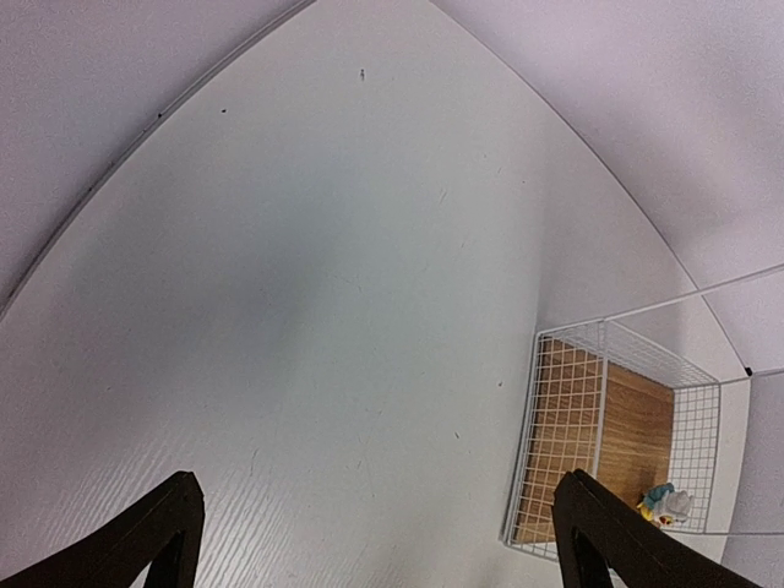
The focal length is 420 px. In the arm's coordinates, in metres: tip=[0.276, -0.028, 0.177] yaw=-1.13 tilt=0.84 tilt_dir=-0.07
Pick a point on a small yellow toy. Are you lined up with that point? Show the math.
Small yellow toy: at (663, 505)
Going straight down, the gripper lands at: (246, 436)
Offset right in the picture ≈ 0.416 m
Offset up in the picture ≈ -0.115 m
Picture right, in the arm's axes = (cos(yaw), sin(yaw)) = (cos(-1.13), sin(-1.13)) = (0.427, -0.904)
Picture up, in the arm's axes = (-sin(yaw), cos(yaw)) = (0.904, 0.427)
Move = offset right × picture right + offset up × picture up = 0.416 × (0.427, -0.904) + (-0.115) × (0.904, 0.427) = (0.074, -0.425) m
New position = tip + move = (0.276, -0.028) + (0.074, -0.425) = (0.350, -0.453) m
Length of the move = √(0.074² + (-0.425)²) = 0.431 m
Lined up (within 0.02 m)? 0.431 ≥ 0.02, so no
